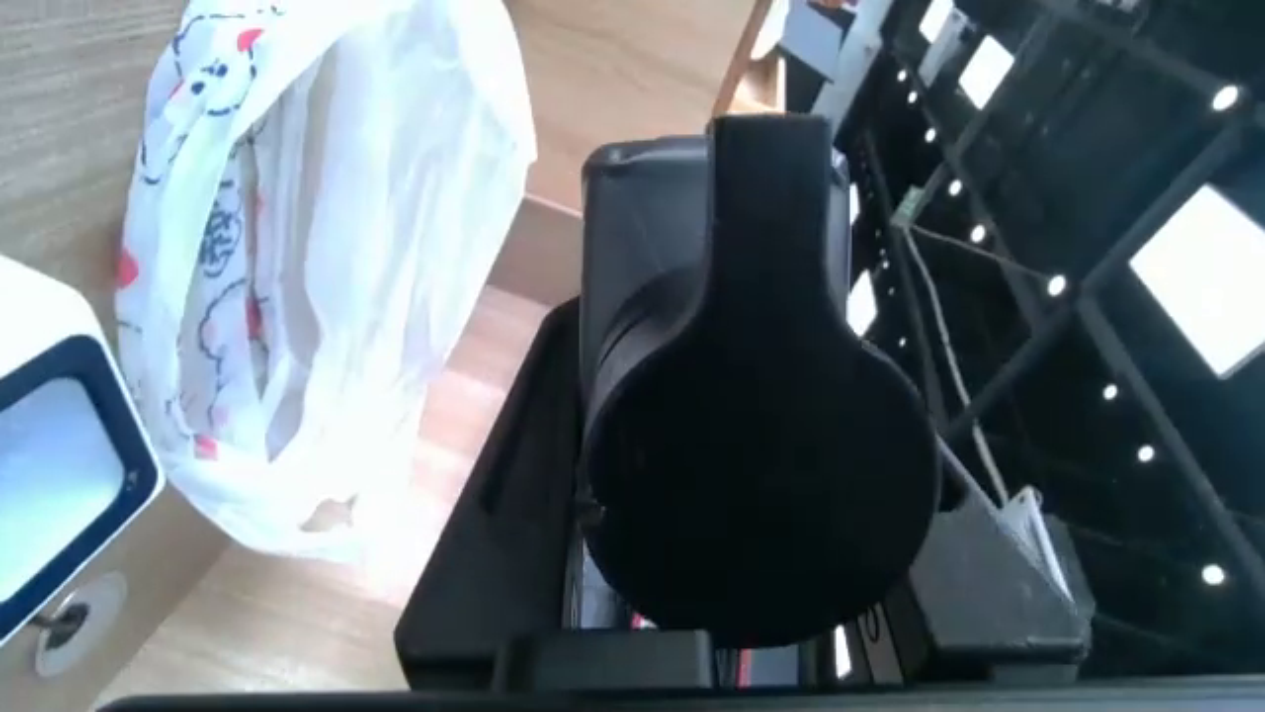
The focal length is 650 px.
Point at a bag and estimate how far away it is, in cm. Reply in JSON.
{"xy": [338, 258], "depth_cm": 43.7}
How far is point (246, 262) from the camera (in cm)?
38.5
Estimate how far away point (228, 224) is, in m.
0.361
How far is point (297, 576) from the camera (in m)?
0.511
